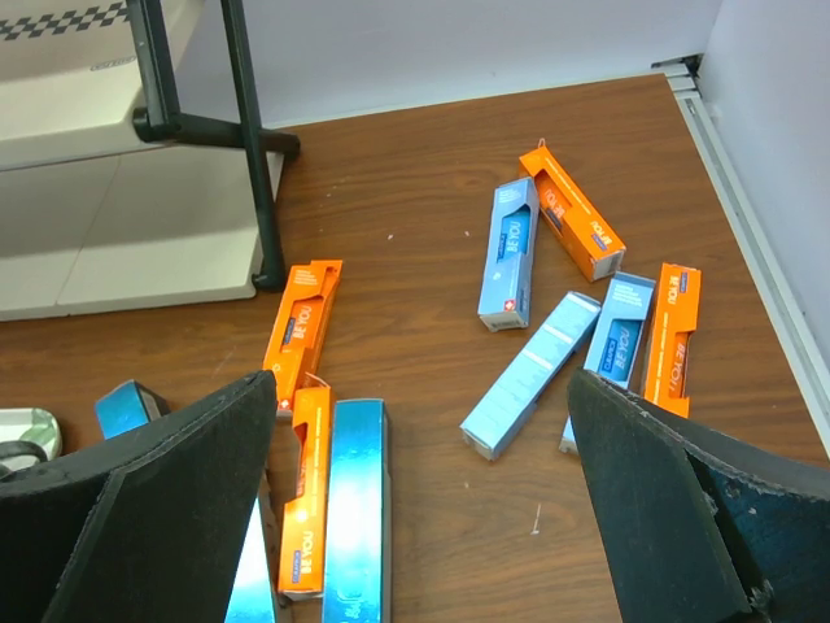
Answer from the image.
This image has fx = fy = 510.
From the fingertips, the distance to the orange box @ x=592, y=243 comes to 376 mm.
